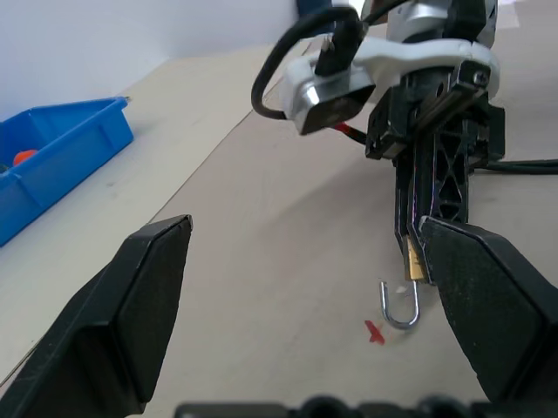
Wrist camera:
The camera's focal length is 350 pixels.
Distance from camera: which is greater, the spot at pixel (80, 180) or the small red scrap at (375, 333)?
spot at pixel (80, 180)
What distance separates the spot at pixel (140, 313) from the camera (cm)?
6.6
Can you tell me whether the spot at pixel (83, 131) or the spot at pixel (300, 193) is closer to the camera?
spot at pixel (300, 193)
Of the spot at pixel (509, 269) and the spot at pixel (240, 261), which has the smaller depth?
spot at pixel (509, 269)
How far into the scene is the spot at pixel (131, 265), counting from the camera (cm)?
6.9
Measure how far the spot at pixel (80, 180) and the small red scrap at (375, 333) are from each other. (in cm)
39.7
